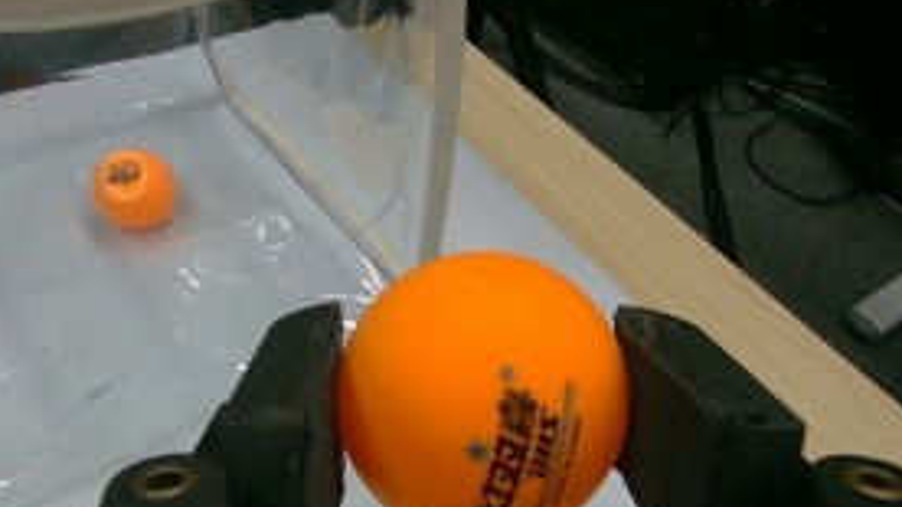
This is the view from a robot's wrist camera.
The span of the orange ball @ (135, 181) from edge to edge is 38 mm.
